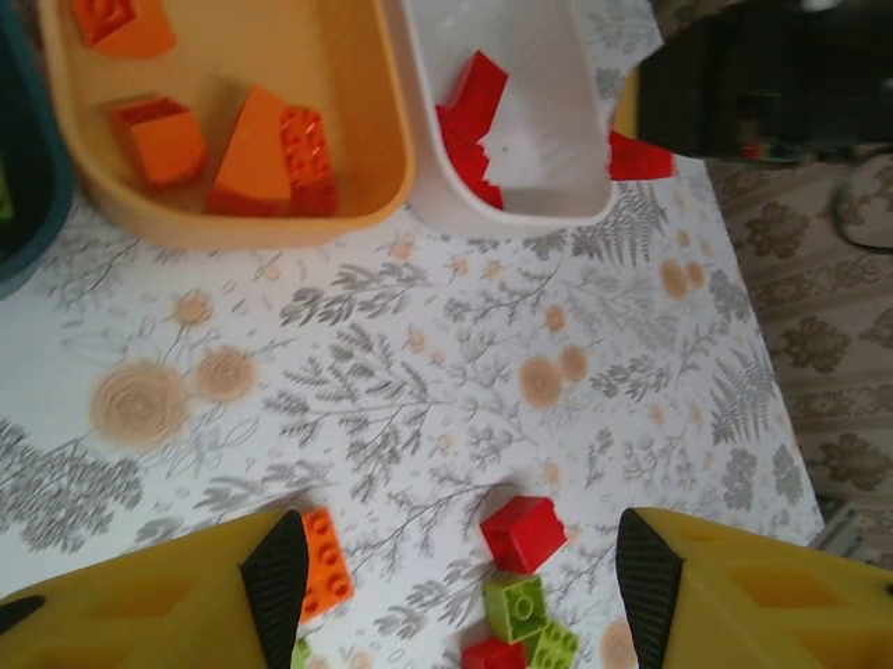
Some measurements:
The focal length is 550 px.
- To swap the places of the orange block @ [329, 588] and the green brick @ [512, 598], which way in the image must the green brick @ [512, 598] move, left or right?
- Left
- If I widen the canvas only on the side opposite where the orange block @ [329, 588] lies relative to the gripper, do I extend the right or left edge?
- Right
